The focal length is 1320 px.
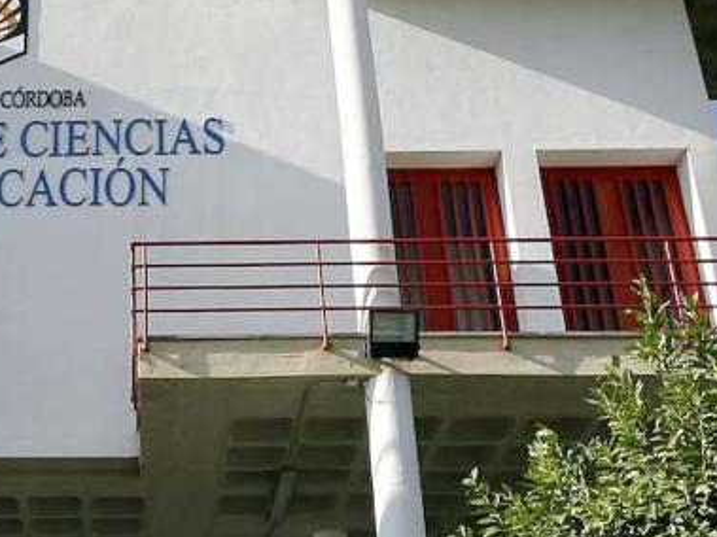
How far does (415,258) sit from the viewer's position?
15.5 m

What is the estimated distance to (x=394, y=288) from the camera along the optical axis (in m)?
12.1

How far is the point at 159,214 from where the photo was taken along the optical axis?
592 inches

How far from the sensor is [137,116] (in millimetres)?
15660

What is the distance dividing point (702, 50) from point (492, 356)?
8.38 m

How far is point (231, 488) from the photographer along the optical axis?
14429 millimetres

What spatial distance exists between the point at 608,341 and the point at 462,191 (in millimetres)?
3890

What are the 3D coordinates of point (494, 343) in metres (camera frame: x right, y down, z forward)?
(1.16, 0.69, 12.44)

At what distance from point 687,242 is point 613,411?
6.79 m

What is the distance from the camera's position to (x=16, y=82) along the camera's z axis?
1568 cm

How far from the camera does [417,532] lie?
11216 mm

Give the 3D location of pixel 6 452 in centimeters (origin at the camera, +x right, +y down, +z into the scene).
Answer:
(-362, 190, 1337)

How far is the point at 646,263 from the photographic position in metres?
15.6

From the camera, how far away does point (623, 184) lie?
16.3 metres

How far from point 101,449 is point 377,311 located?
12.2ft

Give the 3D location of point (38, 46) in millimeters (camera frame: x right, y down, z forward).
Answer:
(-3850, -2727, 15996)
